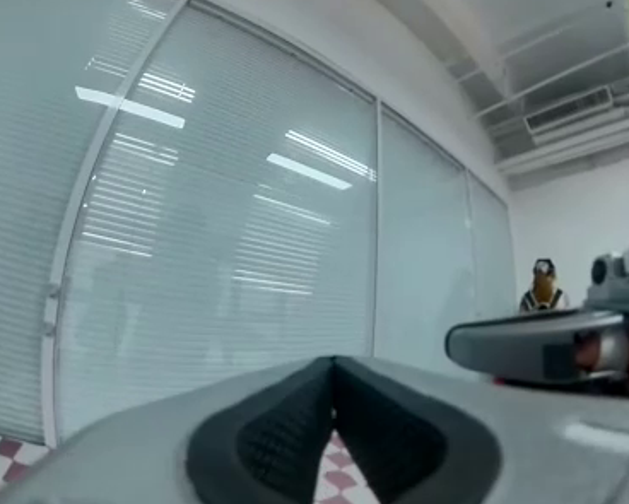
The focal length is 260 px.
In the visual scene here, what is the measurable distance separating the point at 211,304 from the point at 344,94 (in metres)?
1.280

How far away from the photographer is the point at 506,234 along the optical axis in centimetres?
254.7

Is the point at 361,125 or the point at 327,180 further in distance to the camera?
the point at 361,125

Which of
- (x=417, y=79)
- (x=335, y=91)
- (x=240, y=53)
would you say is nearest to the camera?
(x=240, y=53)

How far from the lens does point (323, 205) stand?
3.670 feet

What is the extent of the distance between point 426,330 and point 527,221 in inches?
99.22

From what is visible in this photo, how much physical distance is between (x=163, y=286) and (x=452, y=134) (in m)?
2.463

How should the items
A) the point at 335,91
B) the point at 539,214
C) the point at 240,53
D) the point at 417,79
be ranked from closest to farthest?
the point at 240,53 < the point at 335,91 < the point at 417,79 < the point at 539,214

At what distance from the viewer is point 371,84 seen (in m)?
1.446

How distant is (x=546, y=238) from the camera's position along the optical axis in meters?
2.467

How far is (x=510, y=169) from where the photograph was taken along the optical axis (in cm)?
266.1

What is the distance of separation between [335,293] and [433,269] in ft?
2.647

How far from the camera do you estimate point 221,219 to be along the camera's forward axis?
0.855 metres

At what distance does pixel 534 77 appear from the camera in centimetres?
198.2

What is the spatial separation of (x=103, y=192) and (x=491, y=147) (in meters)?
3.732

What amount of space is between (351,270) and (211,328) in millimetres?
642

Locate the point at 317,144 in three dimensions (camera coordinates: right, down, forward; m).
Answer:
(0.011, -0.505, 1.140)

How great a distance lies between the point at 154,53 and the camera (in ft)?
2.400

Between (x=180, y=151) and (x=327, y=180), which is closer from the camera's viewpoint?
(x=180, y=151)

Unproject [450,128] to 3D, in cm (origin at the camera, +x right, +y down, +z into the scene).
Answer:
(125.1, -112.3, 203.2)

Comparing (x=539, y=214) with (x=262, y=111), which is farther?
(x=539, y=214)

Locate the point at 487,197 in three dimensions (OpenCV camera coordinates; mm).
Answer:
(1820, -554, 2340)

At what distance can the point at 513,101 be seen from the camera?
2.292 m
